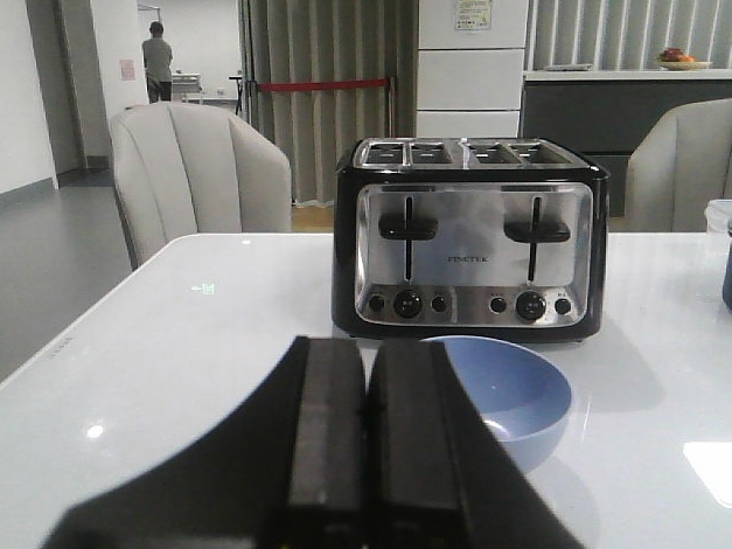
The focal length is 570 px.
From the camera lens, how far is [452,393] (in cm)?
9.6

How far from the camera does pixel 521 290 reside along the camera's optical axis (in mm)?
545

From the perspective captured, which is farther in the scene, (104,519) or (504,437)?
(504,437)

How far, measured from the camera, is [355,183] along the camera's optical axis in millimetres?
521

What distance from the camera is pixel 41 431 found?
0.456 metres

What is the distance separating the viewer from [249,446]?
0.257ft

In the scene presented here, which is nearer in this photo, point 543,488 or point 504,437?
point 543,488

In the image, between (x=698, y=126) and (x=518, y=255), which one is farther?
(x=698, y=126)

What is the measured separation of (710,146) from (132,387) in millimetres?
1651

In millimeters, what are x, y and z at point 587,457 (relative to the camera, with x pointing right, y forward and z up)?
(158, 416, -130)

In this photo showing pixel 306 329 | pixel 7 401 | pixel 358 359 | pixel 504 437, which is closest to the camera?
pixel 358 359

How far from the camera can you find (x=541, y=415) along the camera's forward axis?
1.360 ft

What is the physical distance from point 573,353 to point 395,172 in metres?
0.246

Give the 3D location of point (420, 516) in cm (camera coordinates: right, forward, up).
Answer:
(0.7, 7.0, -2.9)

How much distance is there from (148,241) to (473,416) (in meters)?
1.451

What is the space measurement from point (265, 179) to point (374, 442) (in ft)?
5.208

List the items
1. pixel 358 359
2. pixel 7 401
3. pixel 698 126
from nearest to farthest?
pixel 358 359 → pixel 7 401 → pixel 698 126

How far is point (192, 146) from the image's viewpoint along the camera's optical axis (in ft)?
5.137

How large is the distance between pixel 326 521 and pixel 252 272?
725mm

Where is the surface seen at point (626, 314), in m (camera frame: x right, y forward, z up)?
(0.288, 0.639, -0.044)

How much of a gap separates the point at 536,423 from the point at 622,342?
0.703 feet

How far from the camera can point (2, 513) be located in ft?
1.229

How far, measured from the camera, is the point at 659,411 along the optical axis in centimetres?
46.6
